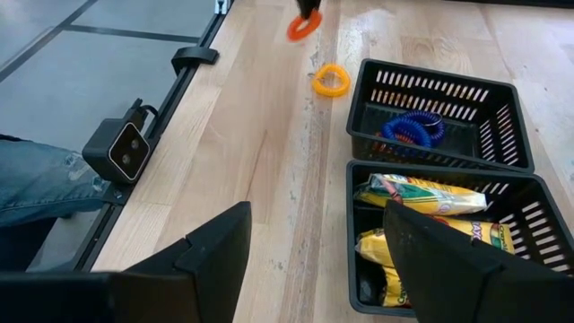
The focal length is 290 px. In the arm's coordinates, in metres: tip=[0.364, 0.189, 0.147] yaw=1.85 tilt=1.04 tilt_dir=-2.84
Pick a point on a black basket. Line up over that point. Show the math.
Black basket: at (485, 144)
Where the gripper would land: (308, 305)
Offset right in the image ~ 0.191 m
Offset up in the image ~ 0.152 m
Image right, in the arm's axes = (cos(yaw), sin(yaw)) = (cos(1.85), sin(1.85)) = (-0.276, 0.961)
Image up, in the arm's axes = (-sin(yaw), cos(yaw)) = (-0.961, -0.276)
Move = offset right * image right + offset up * image up = 0.191 * (-0.276, 0.961) + 0.152 * (-0.961, -0.276) = (-0.199, 0.142) m
Target = tip + move = (0.364, 0.189) + (-0.199, 0.142) = (0.165, 0.331) m
Distance to move = sqrt((-0.199)**2 + 0.142**2) = 0.244 m
Lined up to begin with (within 0.02 m)? 0.244 >= 0.02, so no
